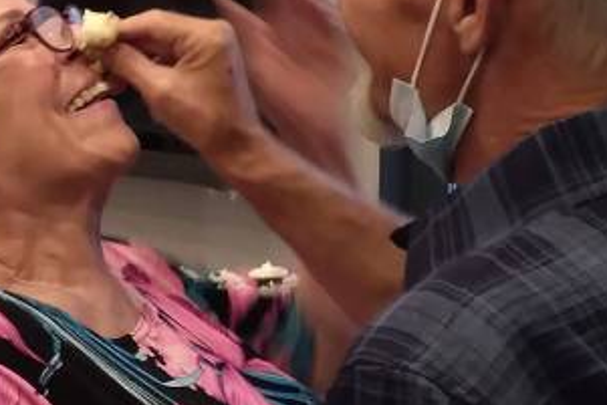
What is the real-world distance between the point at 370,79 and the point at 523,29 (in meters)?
0.17

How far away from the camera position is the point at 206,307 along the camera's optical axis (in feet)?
5.22

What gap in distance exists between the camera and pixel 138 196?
123 inches

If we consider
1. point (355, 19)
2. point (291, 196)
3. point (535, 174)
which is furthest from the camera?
point (291, 196)

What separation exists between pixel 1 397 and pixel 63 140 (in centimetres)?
35

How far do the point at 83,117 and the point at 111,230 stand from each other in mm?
1835

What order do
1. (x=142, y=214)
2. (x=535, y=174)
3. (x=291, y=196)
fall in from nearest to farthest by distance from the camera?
(x=535, y=174)
(x=291, y=196)
(x=142, y=214)

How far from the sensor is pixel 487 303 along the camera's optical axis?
26.7 inches

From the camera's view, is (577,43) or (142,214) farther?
(142,214)

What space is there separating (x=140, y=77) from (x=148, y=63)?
22mm

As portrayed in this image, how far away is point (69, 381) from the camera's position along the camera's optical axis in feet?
3.77

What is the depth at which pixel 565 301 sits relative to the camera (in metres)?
0.69

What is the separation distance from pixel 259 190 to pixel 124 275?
21cm

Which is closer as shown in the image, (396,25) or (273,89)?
(396,25)

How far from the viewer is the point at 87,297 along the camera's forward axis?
133cm

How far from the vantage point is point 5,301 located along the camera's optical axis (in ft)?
3.84

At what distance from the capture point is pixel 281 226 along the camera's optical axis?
55.9 inches

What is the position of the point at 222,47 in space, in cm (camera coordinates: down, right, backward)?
(-17, -9, -137)

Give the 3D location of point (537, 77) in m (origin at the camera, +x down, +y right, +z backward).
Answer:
(-0.08, 0.15, -0.81)

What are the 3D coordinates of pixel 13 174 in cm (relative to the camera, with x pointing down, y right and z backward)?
(-3, -30, -133)

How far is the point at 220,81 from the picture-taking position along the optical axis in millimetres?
1366

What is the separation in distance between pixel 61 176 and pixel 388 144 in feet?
1.49

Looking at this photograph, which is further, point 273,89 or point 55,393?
point 273,89
